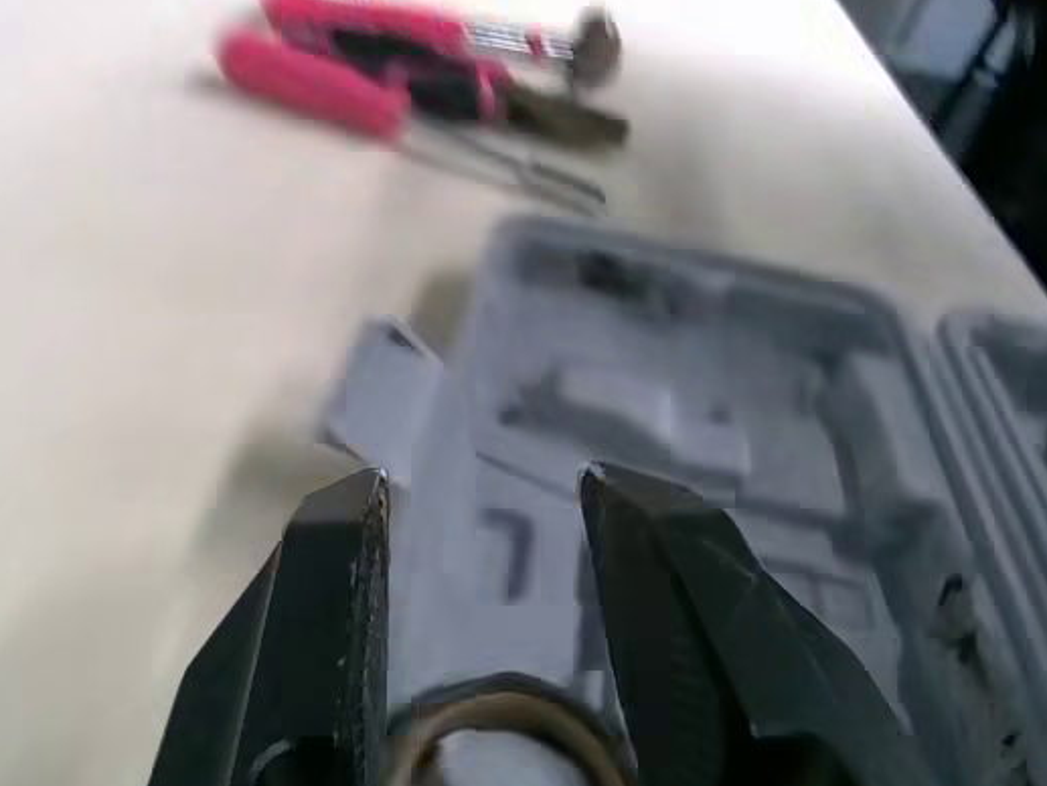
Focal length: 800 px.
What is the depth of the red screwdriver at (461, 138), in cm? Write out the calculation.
Physical size: about 17.0 cm
Edge pixels: (220, 51), (597, 187)
Apparent size = sqrt((597 - 220)^2 + (187 - 51)^2) = 401 px
Depth = focal length * physical size / apparent size = 800 * 17.0 / 401 = 33.9 cm
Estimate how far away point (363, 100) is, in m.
0.316
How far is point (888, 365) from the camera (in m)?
0.212
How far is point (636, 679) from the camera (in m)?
0.082
